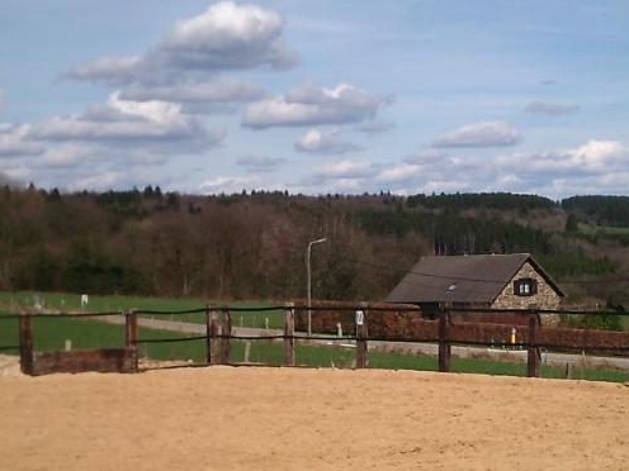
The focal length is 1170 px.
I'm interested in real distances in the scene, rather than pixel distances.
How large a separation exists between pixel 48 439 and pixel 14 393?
11.9ft

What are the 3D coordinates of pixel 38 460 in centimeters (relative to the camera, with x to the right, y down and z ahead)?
(-275, 228, 1217)

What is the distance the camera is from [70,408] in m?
15.4

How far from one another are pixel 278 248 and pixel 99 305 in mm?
18598

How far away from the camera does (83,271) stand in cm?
7905

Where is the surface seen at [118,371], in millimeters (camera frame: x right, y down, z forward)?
(-3231, 2299, 20076)

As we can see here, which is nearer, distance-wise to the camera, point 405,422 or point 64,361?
point 405,422

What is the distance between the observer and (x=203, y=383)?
17169mm

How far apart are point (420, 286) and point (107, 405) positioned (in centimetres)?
5185

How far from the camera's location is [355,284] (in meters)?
73.1

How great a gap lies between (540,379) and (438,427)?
332cm

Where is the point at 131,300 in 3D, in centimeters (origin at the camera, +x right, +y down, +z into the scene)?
(-1029, 380, 6867)

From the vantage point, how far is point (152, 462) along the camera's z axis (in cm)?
1166

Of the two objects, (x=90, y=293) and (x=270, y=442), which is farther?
(x=90, y=293)

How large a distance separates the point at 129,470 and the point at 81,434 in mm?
2278

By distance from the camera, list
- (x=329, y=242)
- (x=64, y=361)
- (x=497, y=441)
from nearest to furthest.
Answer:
(x=497, y=441) < (x=64, y=361) < (x=329, y=242)

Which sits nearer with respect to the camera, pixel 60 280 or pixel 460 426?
pixel 460 426

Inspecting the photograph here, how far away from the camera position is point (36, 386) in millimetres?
17305

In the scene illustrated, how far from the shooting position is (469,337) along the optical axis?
4741cm

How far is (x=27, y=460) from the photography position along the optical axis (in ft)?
40.1

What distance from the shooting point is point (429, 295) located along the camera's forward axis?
216 ft

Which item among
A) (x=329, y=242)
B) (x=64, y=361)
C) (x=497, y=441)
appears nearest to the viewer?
(x=497, y=441)

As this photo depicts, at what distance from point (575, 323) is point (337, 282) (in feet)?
56.6
